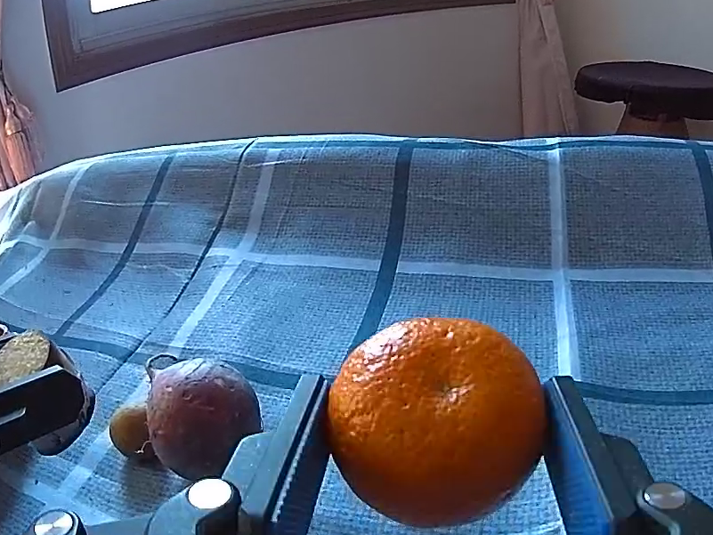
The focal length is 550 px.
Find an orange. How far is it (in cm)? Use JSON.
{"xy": [438, 423], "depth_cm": 9.7}
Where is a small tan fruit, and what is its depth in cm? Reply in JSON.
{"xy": [129, 429], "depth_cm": 20.1}
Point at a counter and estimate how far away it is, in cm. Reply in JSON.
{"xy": [694, 258], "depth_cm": 31.2}
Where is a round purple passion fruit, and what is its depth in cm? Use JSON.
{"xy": [202, 418], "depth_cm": 17.7}
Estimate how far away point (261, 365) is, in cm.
26.2
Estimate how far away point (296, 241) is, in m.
0.36
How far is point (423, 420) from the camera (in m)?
0.10
